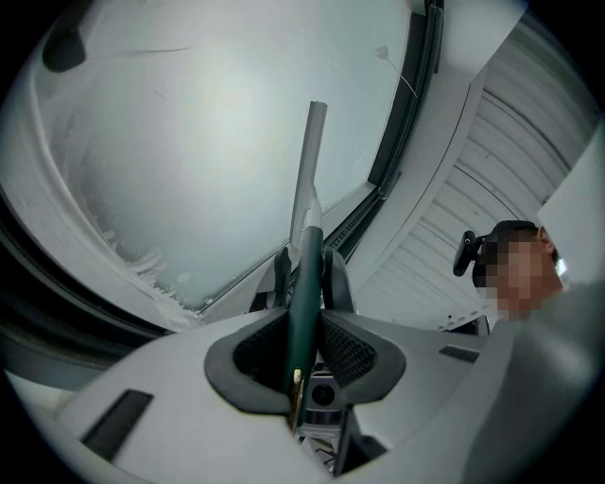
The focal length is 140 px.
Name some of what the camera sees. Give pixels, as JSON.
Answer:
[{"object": "squeegee", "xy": [304, 255]}]

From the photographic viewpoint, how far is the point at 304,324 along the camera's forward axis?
8.6cm

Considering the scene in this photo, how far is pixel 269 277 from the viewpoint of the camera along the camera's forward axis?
11.4 centimetres

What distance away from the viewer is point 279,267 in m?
0.118

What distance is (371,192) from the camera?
0.550 m
